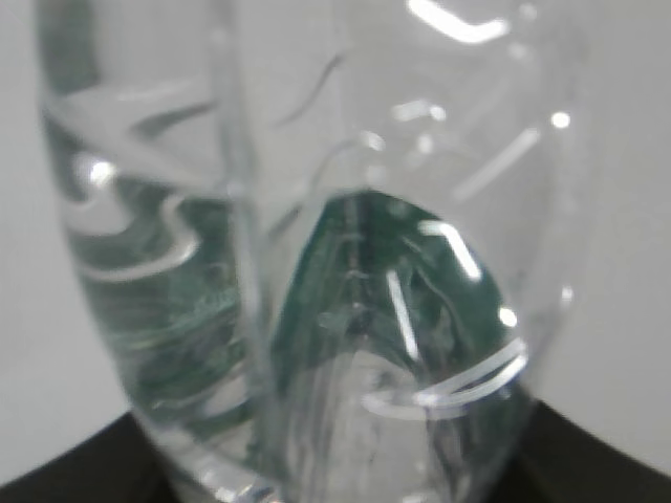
Operator: Q: distance between the spot at pixel x=644, y=428 and the spot at pixel x=644, y=296, in inches?
Robot: That's roughly 2.9 inches.
Operator: please estimate depth for the spot at pixel x=66, y=334
I need it in inches.
Robot: 14.1 inches from the camera.
Operator: What depth does the camera see the spot at pixel x=644, y=428 at, in inches?
Robot: It's 11.3 inches away.
Operator: Compute the depth of the spot at pixel x=614, y=193 in camera coordinates. I need it in inches.
Robot: The depth is 11.9 inches.
